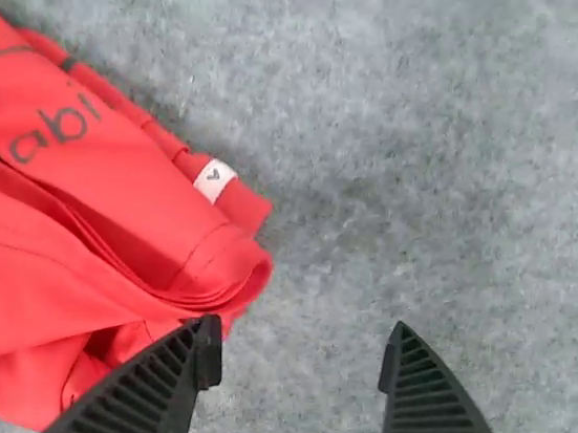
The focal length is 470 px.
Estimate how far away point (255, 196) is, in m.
0.18
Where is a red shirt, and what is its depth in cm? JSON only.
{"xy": [13, 241], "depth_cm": 15.5}
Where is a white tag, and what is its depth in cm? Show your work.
Pixel: (212, 178)
Endpoints: (202, 193), (226, 165)
Span in pixels = √((226 - 202)² + (193 - 165)²) = 37 px
Actual span ≈ 1.4 cm
Depth = focal length · actual span / span in pixels = 470 · 1.4 / 37 = 17.8 cm
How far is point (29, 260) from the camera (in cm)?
15.8
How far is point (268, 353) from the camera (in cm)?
19.8
